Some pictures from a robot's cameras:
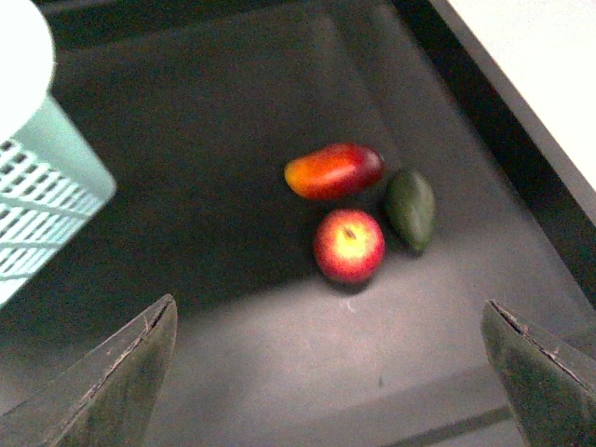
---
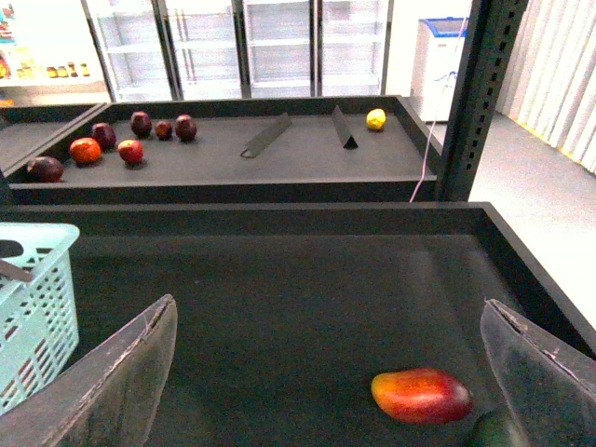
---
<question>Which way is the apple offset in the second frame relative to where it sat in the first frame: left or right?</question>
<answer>left</answer>
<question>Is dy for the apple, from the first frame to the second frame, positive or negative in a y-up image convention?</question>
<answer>positive</answer>
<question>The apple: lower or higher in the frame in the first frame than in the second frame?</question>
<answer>lower</answer>
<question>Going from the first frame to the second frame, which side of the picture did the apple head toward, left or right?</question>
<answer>left</answer>
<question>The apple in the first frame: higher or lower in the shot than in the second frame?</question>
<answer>lower</answer>
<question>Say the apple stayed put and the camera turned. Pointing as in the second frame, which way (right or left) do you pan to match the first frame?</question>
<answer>left</answer>
